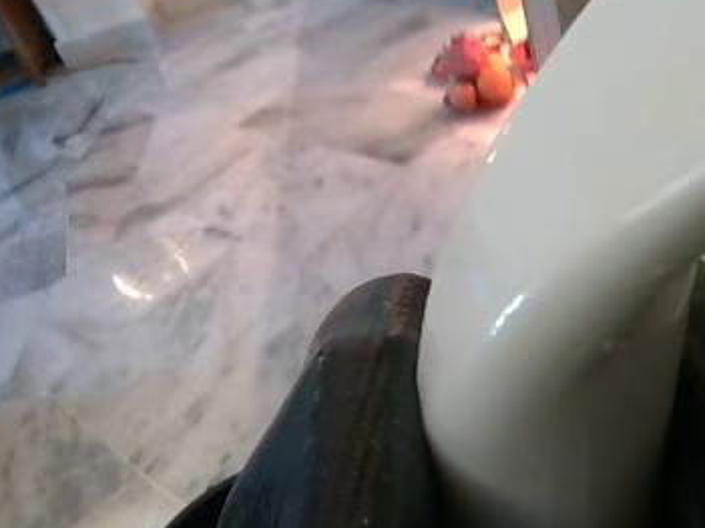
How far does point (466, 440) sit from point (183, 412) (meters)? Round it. 1.27 meters.
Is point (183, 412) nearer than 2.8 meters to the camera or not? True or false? True.
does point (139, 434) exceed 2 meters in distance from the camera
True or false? False.
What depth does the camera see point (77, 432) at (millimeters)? 1333 millimeters.
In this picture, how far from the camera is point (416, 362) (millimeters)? 70 millimeters.
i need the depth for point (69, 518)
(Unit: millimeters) 1186 millimeters.
